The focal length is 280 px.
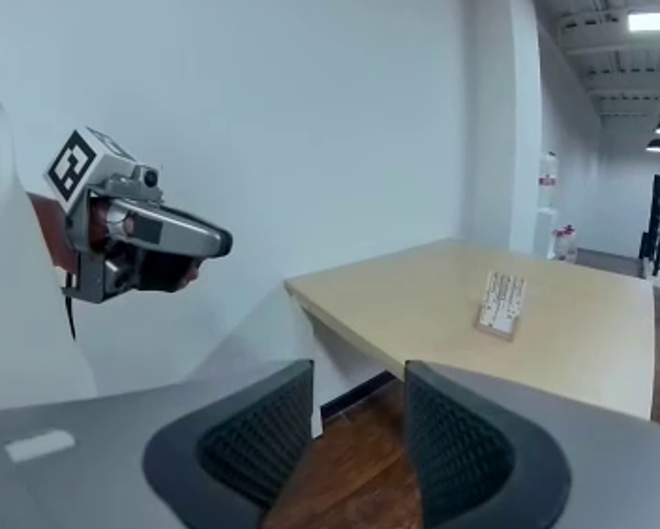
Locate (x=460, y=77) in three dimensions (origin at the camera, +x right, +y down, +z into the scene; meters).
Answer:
(0.744, -1.068, 1.311)

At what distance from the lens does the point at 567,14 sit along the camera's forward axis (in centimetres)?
177.7

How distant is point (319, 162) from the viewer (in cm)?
96.8

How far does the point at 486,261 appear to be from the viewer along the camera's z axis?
1088 mm

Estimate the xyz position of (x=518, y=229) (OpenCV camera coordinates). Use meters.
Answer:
(1.191, -0.195, 1.556)

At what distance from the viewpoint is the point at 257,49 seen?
74.2 centimetres

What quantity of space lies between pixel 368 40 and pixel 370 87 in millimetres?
208

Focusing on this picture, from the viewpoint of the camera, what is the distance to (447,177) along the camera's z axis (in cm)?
140.8

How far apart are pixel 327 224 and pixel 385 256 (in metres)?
0.331

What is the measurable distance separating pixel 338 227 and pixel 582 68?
16.876ft

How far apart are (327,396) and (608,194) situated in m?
5.651

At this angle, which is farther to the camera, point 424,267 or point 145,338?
point 424,267

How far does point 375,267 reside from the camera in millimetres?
1099

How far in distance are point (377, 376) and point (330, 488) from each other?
0.602 metres

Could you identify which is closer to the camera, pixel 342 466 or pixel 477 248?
pixel 342 466

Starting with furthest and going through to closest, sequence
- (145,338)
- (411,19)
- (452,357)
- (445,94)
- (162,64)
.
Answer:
1. (445,94)
2. (411,19)
3. (145,338)
4. (162,64)
5. (452,357)

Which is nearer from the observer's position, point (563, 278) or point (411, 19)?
point (563, 278)

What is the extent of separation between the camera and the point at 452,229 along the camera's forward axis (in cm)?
153.4

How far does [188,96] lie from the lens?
68.7 cm

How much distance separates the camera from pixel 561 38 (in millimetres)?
2236

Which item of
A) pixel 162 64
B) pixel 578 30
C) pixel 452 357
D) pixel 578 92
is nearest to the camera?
pixel 452 357

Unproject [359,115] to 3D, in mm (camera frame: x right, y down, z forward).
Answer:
(108, -583, 1007)

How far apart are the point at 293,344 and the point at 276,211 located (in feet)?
1.693
